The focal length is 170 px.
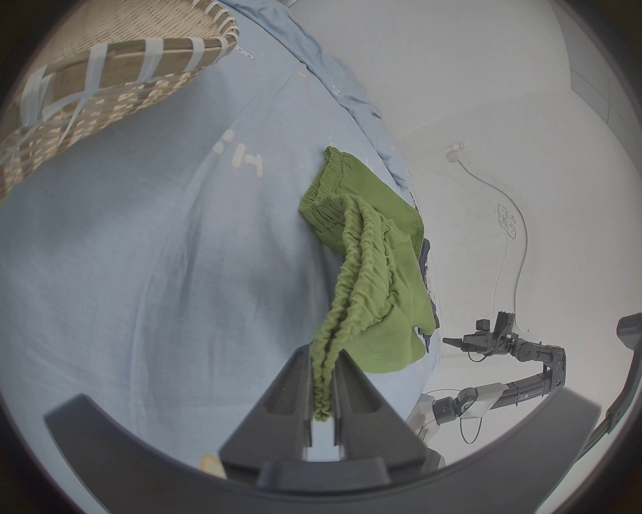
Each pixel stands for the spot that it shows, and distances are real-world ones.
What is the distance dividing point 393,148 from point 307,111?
59.5cm

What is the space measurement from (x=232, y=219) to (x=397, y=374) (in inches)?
15.04

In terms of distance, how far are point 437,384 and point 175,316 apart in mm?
1022

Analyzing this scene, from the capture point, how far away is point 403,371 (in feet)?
1.058

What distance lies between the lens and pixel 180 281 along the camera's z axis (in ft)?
0.268

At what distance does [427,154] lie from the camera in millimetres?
1141

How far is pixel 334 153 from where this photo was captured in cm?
24.8

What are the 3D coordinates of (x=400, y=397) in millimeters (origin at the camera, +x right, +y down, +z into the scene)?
(171, 300, 289)

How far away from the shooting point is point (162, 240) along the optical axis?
0.077 metres

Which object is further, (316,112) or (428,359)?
(428,359)

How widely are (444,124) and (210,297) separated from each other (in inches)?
79.68

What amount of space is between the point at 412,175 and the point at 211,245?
147.9cm

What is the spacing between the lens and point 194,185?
0.096 m

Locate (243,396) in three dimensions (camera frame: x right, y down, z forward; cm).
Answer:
(-5.1, 9.2, 8.9)

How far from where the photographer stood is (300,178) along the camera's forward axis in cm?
19.2

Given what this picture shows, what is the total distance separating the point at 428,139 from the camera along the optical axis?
122.3 cm

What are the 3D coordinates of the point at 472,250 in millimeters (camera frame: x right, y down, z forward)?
(847, -36, 778)

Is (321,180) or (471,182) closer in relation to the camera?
(321,180)

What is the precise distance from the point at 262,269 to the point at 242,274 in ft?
0.058

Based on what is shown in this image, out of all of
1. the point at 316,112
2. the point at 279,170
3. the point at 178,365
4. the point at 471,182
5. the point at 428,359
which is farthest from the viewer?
the point at 471,182

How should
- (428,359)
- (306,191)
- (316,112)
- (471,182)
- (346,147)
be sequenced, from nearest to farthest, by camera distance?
(306,191) < (316,112) < (346,147) < (428,359) < (471,182)

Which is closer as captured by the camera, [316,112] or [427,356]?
[316,112]

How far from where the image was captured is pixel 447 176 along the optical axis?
38.88 inches
